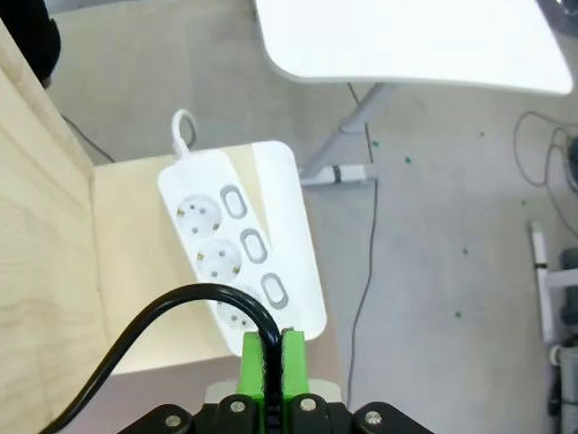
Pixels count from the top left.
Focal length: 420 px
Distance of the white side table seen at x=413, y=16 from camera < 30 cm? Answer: No.
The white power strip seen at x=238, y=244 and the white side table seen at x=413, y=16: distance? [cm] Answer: 47
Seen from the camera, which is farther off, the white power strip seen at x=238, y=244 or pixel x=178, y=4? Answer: pixel x=178, y=4
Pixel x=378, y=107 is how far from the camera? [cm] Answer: 88
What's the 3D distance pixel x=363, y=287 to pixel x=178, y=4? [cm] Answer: 132
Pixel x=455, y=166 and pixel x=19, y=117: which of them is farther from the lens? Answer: pixel x=455, y=166
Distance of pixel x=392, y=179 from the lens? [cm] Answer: 152
